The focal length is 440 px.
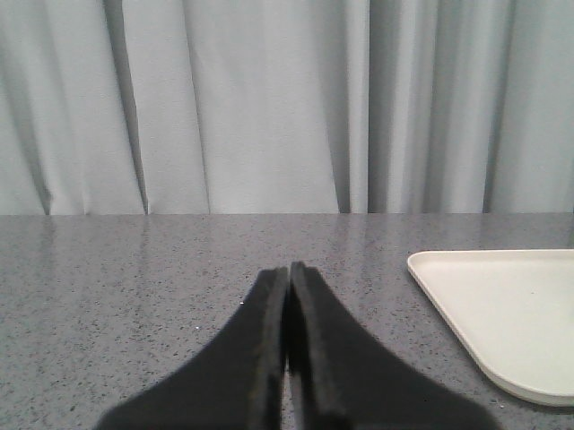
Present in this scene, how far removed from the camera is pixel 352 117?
2.031 ft

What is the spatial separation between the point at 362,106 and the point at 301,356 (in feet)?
1.821

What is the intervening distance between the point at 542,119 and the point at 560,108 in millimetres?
26

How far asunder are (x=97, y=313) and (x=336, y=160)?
0.389 metres

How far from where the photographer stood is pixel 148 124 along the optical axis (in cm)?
58.9

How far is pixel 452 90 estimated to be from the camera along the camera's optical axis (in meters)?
0.626

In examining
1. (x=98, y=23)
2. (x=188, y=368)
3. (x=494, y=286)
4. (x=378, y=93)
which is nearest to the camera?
(x=188, y=368)

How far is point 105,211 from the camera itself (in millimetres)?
627

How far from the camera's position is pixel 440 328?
1.105ft

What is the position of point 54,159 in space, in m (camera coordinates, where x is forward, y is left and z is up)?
(0.612, 0.320, 0.052)

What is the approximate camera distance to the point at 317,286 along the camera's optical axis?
9.9 cm

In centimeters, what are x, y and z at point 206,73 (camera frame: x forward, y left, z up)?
(60.4, 11.0, 16.9)

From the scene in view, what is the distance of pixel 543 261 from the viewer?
1.491ft

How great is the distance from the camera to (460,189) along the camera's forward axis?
647mm

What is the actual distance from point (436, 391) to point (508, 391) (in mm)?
247

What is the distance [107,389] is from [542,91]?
2.094 feet

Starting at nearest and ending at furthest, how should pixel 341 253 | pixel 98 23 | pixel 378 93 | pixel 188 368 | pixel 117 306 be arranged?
pixel 188 368 < pixel 117 306 < pixel 341 253 < pixel 98 23 < pixel 378 93

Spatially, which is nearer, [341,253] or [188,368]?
[188,368]

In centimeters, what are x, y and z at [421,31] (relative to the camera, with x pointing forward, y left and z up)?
(60.1, -18.1, 22.3)

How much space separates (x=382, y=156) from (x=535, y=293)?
30.6 centimetres

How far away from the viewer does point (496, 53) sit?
1.987ft

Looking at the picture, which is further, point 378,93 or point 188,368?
point 378,93

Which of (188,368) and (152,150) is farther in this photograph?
(152,150)
